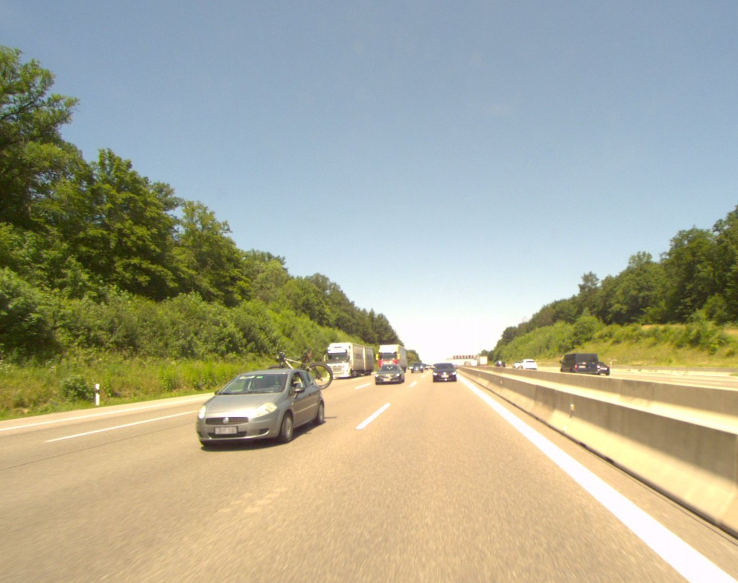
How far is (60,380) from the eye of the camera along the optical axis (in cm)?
2520

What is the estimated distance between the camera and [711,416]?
22.5ft

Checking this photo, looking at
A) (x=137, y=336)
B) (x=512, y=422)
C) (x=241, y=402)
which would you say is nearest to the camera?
(x=241, y=402)

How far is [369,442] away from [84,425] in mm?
11455

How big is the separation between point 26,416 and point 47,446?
12.3 m

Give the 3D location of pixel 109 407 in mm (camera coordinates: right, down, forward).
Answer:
(-12322, 5844, 23282)

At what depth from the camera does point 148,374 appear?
106 feet

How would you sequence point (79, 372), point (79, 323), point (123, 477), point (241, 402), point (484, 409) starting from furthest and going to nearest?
1. point (79, 323)
2. point (79, 372)
3. point (484, 409)
4. point (241, 402)
5. point (123, 477)

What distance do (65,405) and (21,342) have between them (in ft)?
16.6

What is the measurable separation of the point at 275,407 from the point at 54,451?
5.50 metres

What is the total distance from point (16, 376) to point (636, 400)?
26.7 meters

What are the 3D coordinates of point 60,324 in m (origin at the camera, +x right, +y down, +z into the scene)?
(-17.26, 2.26, 28.83)

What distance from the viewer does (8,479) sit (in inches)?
307

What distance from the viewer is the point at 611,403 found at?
11321 millimetres

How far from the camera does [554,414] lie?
9041 mm

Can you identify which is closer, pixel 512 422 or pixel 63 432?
pixel 512 422

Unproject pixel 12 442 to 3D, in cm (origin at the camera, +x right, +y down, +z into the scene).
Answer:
(-897, 400, 1256)

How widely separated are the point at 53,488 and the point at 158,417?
10.5m

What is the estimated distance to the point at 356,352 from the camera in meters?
52.7

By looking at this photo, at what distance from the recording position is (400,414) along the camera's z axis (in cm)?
1365

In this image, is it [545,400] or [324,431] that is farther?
[324,431]

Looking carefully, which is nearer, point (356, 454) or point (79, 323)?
point (356, 454)

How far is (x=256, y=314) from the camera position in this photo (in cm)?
6210
